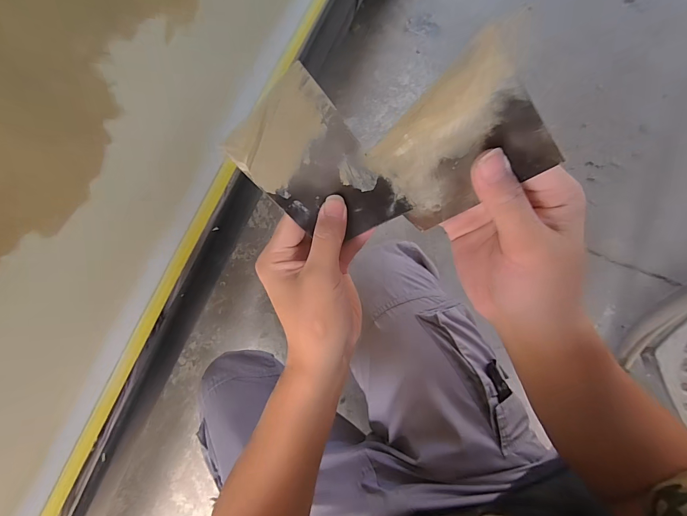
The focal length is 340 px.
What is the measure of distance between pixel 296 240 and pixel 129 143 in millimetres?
151

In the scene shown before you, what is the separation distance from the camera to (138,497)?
0.74 meters

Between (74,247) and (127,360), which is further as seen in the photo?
(127,360)

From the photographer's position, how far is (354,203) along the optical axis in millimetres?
257

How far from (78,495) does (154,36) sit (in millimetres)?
455

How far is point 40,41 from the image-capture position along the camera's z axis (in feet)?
0.56

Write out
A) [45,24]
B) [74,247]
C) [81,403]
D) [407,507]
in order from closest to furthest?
[45,24] < [74,247] < [81,403] < [407,507]

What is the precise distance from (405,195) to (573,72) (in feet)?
3.25

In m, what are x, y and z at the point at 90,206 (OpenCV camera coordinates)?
(-0.185, -0.037, 0.236)

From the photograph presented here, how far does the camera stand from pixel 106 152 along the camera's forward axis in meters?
0.23

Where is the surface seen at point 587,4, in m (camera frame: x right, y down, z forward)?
(0.689, -0.719, 1.006)

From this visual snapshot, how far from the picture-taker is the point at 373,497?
0.42 meters

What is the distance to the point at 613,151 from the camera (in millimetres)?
865

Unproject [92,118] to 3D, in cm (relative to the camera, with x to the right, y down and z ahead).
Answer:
(-16.6, -9.2, 21.4)

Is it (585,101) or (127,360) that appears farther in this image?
(585,101)

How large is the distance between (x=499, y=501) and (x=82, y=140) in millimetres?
534

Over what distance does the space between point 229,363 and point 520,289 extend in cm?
55.6

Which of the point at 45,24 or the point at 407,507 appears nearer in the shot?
the point at 45,24

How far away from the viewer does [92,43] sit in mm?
197

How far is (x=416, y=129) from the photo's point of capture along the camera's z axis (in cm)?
20.5

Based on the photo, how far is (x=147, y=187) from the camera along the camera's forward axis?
11.63 inches

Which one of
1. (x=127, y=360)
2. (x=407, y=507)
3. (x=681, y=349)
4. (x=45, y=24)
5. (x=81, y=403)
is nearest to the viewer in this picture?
(x=45, y=24)

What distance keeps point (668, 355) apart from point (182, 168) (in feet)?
2.93
